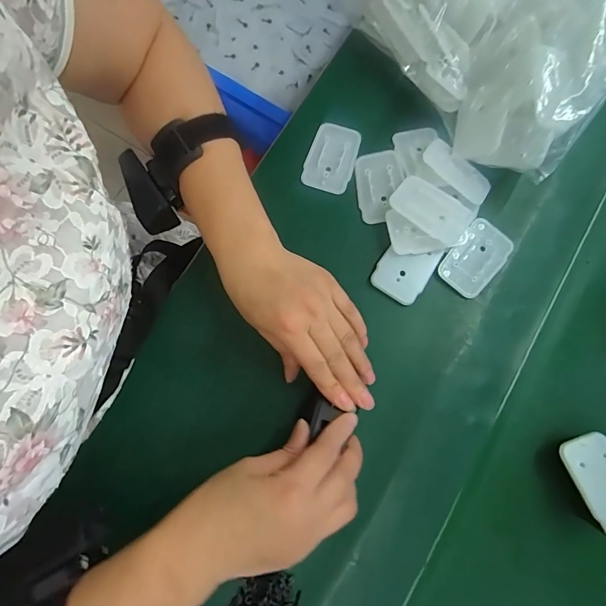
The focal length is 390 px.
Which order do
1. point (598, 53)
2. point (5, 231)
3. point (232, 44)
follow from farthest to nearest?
point (232, 44) → point (598, 53) → point (5, 231)

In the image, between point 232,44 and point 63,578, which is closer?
point 63,578

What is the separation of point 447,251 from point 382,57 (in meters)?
0.198

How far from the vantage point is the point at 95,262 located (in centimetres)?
21.0

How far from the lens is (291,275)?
0.295m

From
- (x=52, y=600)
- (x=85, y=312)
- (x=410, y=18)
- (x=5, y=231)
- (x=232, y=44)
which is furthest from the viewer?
(x=232, y=44)

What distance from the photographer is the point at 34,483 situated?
202mm

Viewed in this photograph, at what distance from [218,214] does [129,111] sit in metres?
0.100

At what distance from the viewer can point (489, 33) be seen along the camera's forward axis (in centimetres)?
33.7

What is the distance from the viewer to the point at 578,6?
30.5 cm

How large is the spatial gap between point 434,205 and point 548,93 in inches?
4.70

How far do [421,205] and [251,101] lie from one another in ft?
0.948

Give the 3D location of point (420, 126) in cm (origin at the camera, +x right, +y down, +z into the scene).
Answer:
(11.1, -16.6, 37.0)

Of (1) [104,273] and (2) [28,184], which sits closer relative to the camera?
(2) [28,184]

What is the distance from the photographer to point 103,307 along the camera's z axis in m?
0.220

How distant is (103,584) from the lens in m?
0.218

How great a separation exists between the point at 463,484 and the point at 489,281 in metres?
0.183

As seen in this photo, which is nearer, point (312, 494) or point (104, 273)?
point (104, 273)

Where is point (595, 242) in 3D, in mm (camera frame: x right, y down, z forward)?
(267, -55, 360)

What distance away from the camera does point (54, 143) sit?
0.193m

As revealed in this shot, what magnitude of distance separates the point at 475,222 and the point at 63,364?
12.95 inches

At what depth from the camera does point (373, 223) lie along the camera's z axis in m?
0.360

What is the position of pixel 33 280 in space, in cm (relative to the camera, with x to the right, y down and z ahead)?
(-13.1, -1.1, 19.1)
